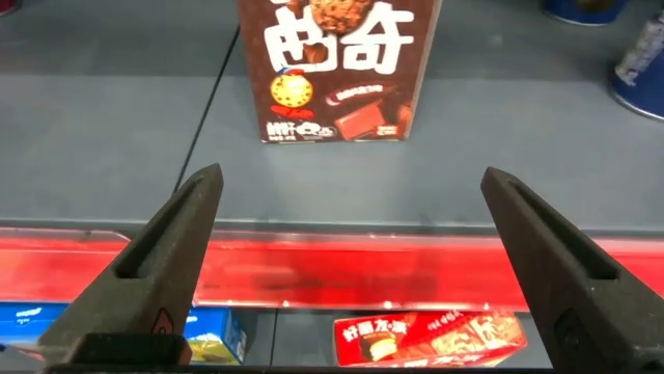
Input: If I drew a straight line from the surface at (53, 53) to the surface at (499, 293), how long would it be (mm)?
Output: 369 millimetres
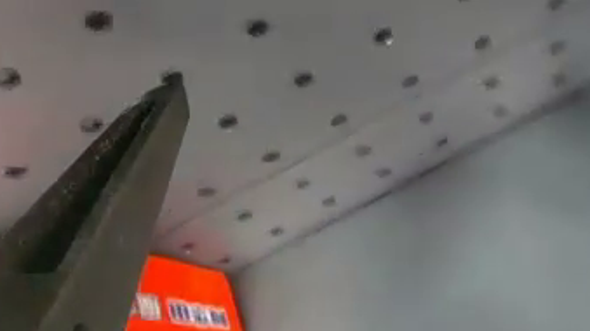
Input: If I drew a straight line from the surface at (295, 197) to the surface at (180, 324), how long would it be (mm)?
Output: 60 millimetres
